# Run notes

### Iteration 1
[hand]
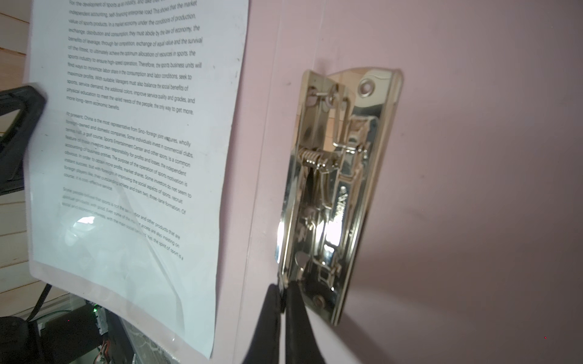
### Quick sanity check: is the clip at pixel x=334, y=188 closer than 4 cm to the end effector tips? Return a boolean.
false


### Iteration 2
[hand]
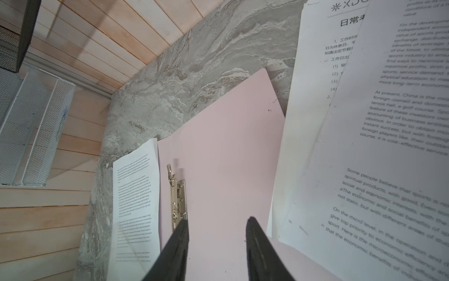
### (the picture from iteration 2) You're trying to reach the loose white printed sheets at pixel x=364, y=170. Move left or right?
right

